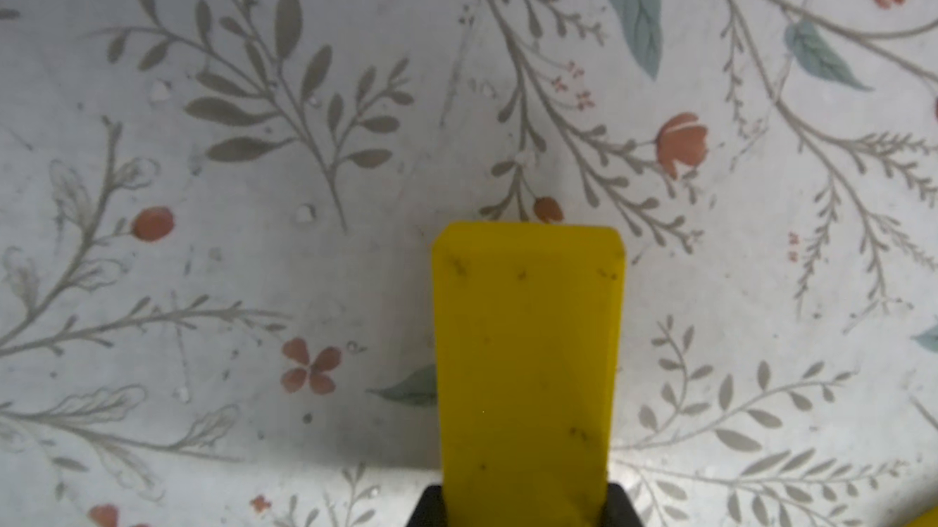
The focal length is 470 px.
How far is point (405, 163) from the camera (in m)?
0.09
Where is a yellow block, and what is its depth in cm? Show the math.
Location: (542, 512)
Edges: (441, 443), (608, 443)
Size in the image = 608 − 441 = 167 px
True size ≈ 2.8 cm
Distance from the camera = focal length × true size ÷ size in the image = 470 × 2.8 ÷ 167 = 7.9 cm
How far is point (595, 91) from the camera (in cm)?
9.2
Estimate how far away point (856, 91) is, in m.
0.10
